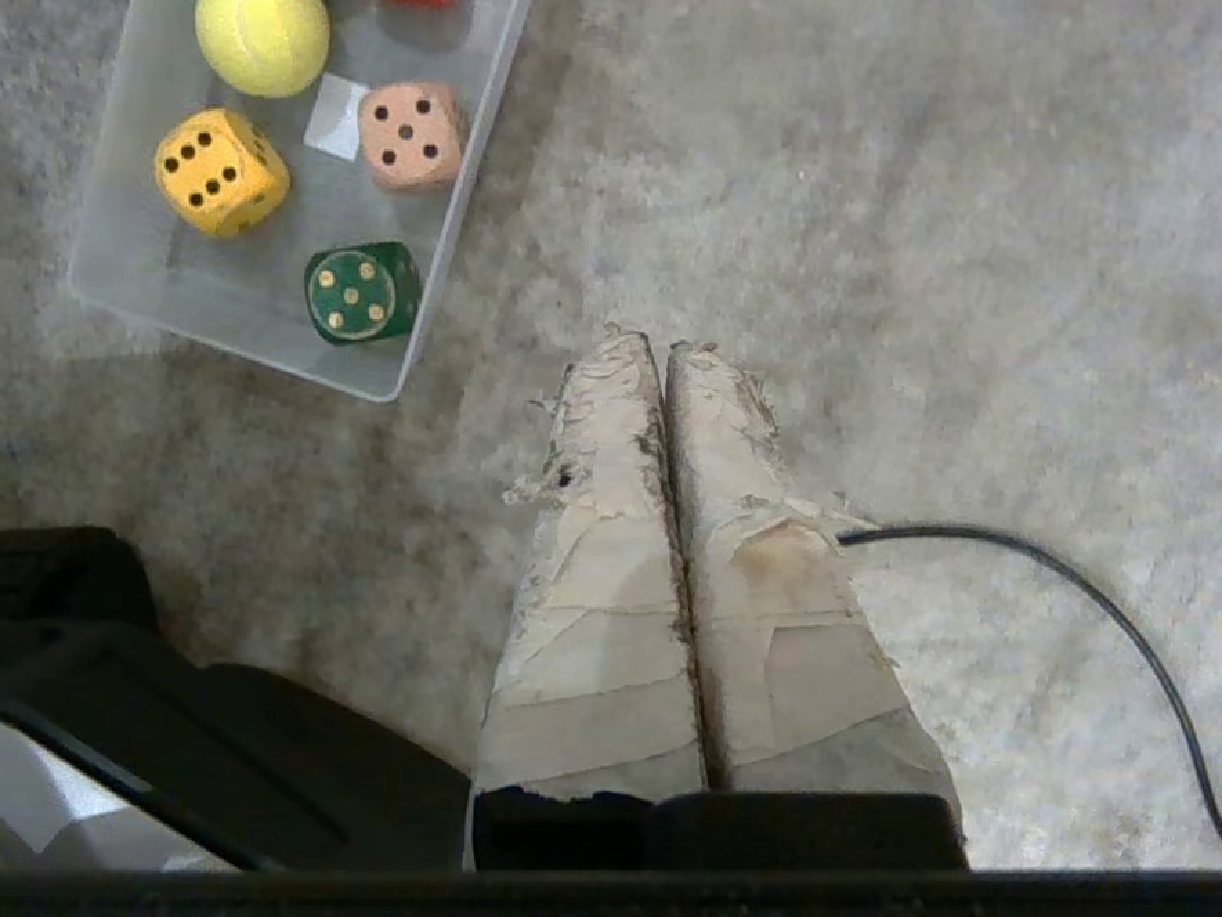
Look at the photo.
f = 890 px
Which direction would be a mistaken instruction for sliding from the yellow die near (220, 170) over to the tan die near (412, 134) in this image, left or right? left
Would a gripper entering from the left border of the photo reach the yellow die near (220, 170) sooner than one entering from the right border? yes
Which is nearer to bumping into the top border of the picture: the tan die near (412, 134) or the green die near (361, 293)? the tan die
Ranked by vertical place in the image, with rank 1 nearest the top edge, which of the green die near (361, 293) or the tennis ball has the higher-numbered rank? the green die
